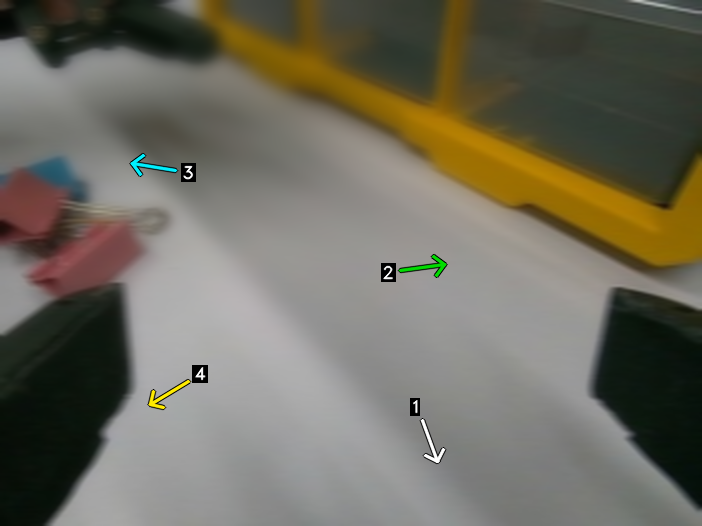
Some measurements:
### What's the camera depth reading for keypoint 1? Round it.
15 centimetres

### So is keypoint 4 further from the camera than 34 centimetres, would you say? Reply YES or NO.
NO

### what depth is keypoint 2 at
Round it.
21 centimetres

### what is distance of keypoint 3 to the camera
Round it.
28 centimetres

